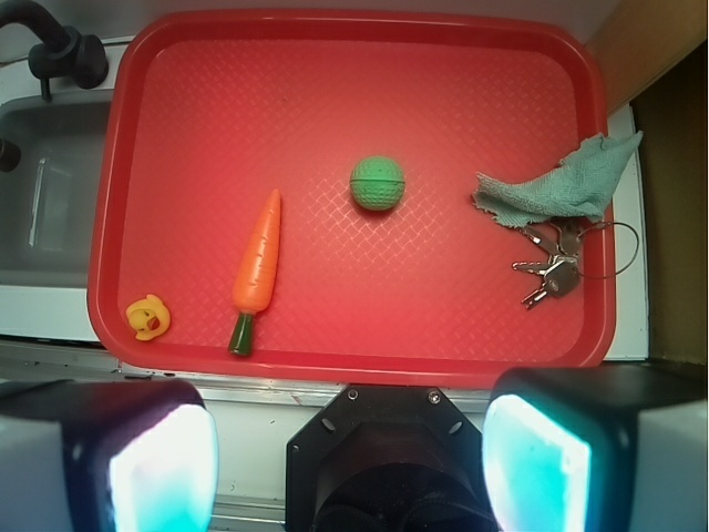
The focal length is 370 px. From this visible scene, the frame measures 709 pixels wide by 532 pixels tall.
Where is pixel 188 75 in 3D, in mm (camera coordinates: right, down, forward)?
(-132, -174, 315)

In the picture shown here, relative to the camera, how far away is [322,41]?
31.6 cm

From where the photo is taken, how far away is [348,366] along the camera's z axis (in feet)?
0.912

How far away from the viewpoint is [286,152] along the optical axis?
307 millimetres

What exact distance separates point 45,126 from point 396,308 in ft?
1.223

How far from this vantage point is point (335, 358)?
286 millimetres

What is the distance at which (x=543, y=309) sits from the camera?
29.1cm

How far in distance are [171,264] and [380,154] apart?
197 millimetres

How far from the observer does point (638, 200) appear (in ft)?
0.988

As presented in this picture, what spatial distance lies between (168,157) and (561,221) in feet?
1.091

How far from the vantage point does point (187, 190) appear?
1.005 feet

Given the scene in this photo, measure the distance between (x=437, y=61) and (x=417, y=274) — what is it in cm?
18.8

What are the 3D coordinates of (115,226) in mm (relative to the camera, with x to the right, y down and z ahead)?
(-186, -38, 301)

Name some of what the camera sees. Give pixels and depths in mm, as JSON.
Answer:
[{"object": "rag", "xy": [559, 183], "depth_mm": 277}, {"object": "red tray", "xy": [332, 360], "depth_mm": 284}, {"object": "yellow duck", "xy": [146, 317], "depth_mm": 285}, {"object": "green ball", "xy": [377, 183], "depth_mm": 276}, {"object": "toy carrot", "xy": [257, 267], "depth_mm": 281}]

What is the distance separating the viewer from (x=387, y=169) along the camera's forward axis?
10.93 inches
